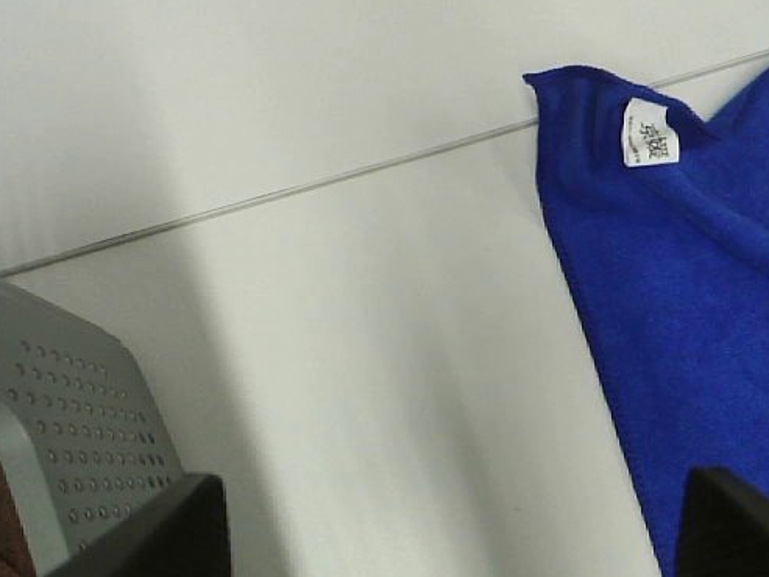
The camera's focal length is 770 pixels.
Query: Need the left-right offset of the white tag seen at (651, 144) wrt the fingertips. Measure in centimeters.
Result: right 10.8 centimeters
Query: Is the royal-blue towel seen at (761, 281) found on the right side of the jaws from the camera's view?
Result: yes
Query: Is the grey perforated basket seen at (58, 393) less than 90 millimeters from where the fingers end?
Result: no
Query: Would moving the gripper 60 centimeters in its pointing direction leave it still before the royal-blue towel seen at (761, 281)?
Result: no
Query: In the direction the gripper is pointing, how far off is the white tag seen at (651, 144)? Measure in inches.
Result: roughly 12.1 inches
